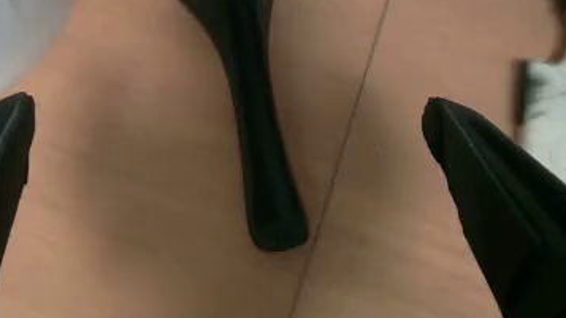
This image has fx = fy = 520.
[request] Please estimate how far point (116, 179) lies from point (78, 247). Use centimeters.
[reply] About 3.1 centimeters.
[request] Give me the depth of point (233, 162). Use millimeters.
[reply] About 216 millimeters.
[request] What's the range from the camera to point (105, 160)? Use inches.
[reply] About 8.1 inches.
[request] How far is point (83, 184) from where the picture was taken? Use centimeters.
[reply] About 20.0 centimeters.
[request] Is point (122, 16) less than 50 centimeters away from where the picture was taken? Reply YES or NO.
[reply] YES.
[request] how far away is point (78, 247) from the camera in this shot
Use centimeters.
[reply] About 18.9 centimeters.
